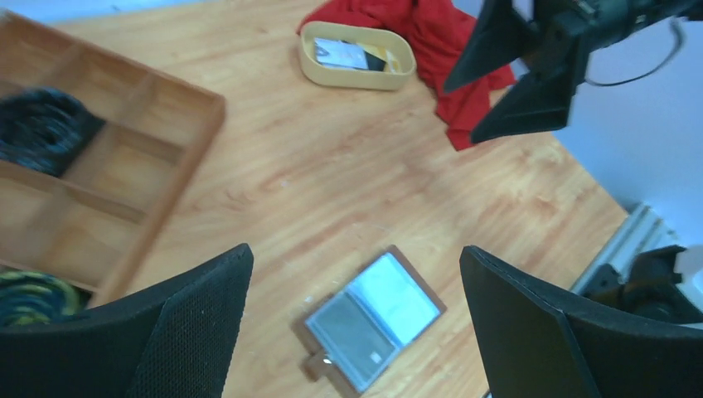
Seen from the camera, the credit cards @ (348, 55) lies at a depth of 23.3 inches.
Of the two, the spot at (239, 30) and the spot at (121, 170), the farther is the spot at (239, 30).
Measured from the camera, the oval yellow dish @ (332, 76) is 21.9 inches away.
